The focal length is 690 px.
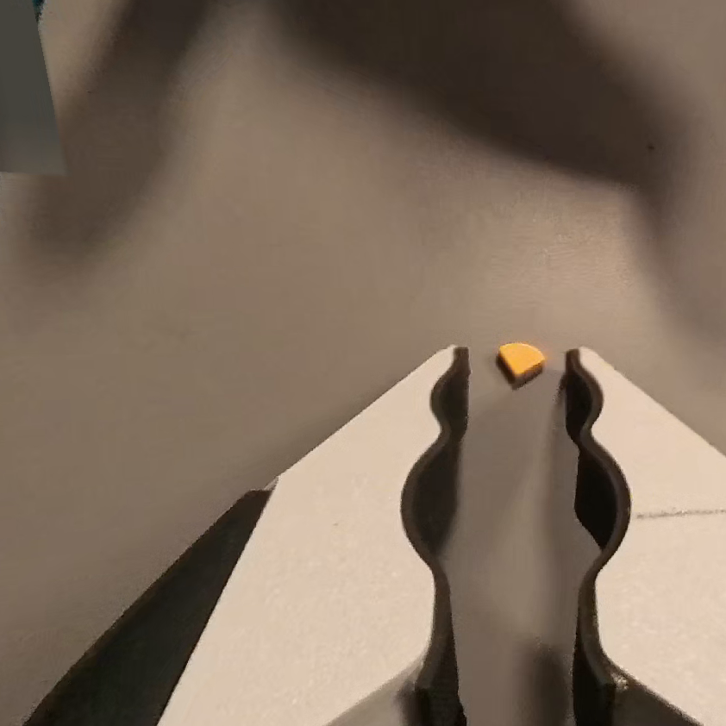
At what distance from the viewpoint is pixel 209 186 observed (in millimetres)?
183

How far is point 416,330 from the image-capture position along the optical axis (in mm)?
162

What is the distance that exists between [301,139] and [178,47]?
0.135 ft

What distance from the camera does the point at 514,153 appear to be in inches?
6.73

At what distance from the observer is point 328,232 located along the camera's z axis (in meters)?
0.17

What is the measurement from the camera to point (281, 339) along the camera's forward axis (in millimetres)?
167

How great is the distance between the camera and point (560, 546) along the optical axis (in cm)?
14.0

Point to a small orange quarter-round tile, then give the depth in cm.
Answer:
[521, 361], 15.0 cm

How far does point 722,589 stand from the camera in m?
0.07

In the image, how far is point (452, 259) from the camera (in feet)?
0.54

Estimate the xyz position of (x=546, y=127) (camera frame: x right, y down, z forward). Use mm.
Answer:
(47, -58, 172)

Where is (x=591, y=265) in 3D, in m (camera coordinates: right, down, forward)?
(0.055, -0.023, 0.158)

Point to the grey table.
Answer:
(318,217)
